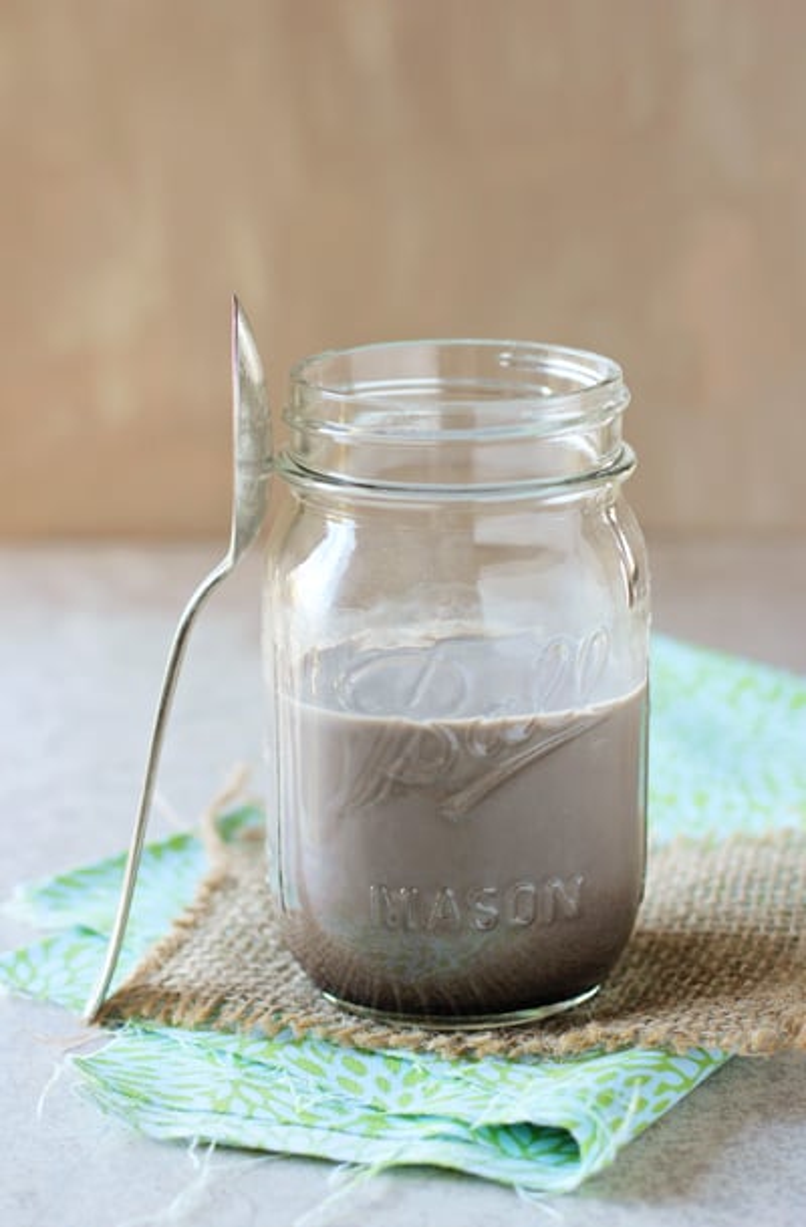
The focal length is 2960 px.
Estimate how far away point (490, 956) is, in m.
0.595
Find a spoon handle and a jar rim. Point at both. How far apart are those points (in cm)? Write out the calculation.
Spoon handle: pixel (150, 782), depth ≈ 61.9 cm
Jar rim: pixel (454, 369), depth ≈ 64.1 cm
Offset across the image ≈ 10.9 cm
Depth offset = 64.1 - 61.9 = 2.2 cm
Distance = sqrt(offset across the image^2 + depth offset^2) = sqrt(10.9^2 + 2.2^2) = 11.1 cm
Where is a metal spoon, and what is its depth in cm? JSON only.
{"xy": [242, 538], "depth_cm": 60.5}
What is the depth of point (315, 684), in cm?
60.3
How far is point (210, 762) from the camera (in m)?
0.801
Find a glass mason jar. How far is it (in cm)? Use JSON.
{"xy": [458, 679], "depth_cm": 59.6}
